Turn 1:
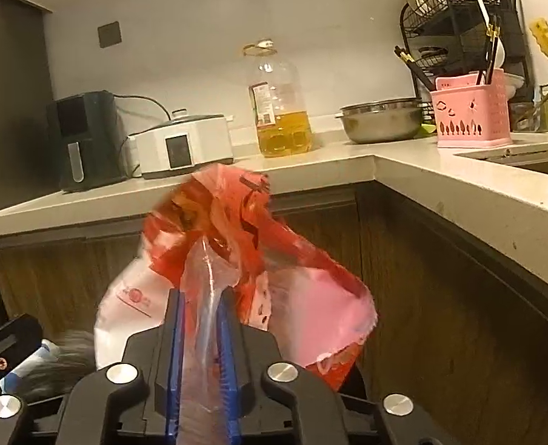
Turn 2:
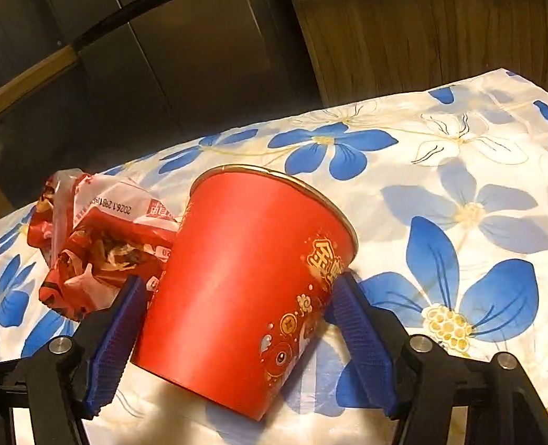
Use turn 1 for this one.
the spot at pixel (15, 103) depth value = 95.3 cm
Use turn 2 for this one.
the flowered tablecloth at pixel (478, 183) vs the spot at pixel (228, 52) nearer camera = the flowered tablecloth at pixel (478, 183)
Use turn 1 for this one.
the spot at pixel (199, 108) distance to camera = 121.4 cm
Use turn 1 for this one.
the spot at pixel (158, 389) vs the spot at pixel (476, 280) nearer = the spot at pixel (158, 389)
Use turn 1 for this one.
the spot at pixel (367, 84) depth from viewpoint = 120.3 cm
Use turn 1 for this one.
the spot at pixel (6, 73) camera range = 90.5 cm
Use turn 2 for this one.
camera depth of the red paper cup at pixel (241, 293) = 9.8 cm
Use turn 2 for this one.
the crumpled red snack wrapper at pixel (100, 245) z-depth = 13.4 cm
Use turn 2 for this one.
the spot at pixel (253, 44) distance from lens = 61.6 cm
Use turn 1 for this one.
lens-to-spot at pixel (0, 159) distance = 87.7 cm
